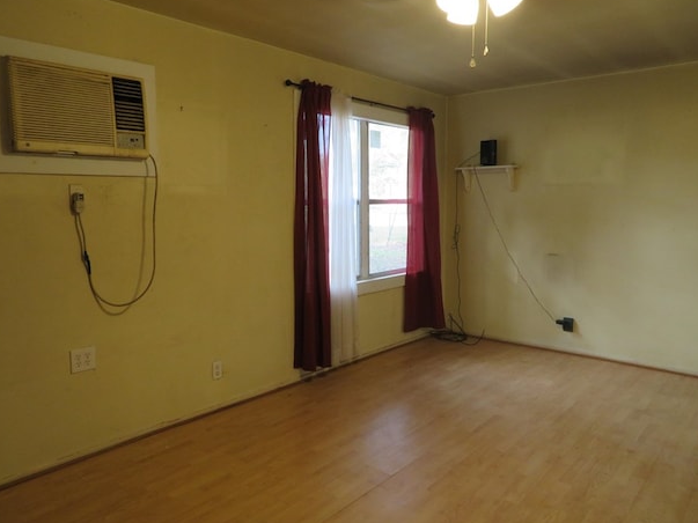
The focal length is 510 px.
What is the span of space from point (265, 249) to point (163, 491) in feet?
5.33

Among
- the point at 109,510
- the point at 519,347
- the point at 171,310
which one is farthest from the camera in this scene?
the point at 519,347

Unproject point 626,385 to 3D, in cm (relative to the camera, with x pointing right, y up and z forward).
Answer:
(204, -91, 374)

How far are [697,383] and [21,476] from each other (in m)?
4.40

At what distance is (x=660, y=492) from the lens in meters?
2.37

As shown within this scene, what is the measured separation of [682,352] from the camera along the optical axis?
399cm

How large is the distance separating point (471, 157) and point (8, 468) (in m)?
4.33

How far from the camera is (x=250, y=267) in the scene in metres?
3.38

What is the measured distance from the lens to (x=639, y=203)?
4.08m

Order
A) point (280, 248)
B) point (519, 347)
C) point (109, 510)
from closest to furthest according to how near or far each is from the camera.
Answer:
point (109, 510)
point (280, 248)
point (519, 347)

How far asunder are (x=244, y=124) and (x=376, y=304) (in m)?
1.98

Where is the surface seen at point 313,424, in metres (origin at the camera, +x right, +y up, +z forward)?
(-0.22, -1.00, 3.09)

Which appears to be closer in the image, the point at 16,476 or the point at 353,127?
the point at 16,476

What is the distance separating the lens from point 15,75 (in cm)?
225

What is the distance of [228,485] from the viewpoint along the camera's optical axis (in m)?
2.41

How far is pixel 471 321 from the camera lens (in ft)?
16.9

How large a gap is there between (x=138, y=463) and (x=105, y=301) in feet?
2.82

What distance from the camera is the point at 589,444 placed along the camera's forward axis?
2.83 metres

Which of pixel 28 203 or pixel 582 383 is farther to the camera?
pixel 582 383

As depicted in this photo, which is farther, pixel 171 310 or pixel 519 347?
pixel 519 347

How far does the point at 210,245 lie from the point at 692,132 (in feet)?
11.9

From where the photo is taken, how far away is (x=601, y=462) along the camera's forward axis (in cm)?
264

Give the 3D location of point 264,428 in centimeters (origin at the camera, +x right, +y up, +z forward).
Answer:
(-51, -100, 302)
